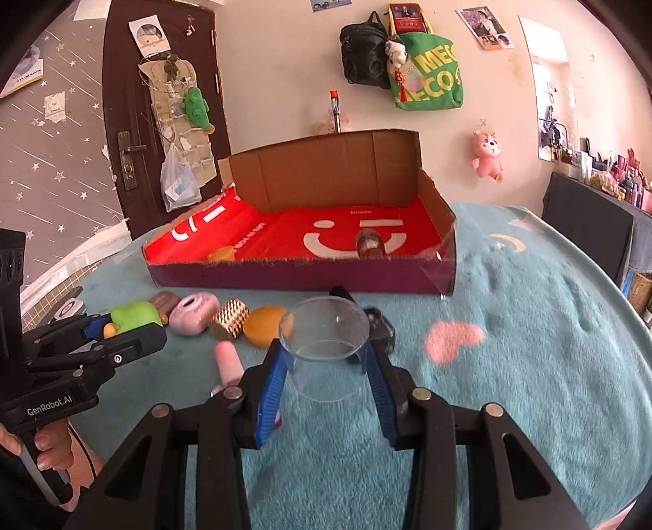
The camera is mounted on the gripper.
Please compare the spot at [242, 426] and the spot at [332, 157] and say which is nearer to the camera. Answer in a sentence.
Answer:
Between the spot at [242, 426] and the spot at [332, 157], the one more in the foreground is the spot at [242, 426].
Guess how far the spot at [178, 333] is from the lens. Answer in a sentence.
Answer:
From the lens, the spot at [178, 333] is about 19.6 centimetres away.
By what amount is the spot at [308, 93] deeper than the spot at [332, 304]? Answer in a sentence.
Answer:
Relative to the camera, the spot at [308, 93] is deeper than the spot at [332, 304] by 98.6 centimetres.
